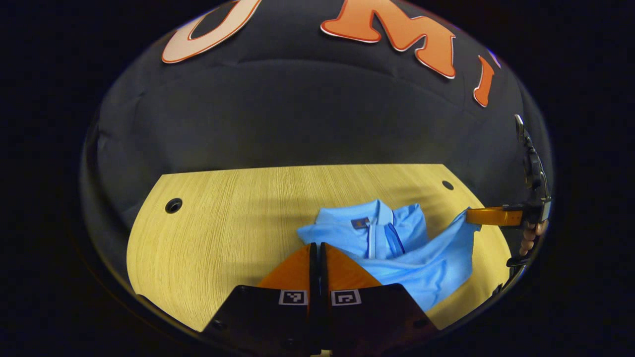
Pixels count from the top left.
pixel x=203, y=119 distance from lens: 25.9cm
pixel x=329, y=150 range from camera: 39.7cm
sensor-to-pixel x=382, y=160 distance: 45.8cm
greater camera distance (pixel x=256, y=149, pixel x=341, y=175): Pixel x=341, y=175
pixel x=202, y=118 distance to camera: 25.7cm
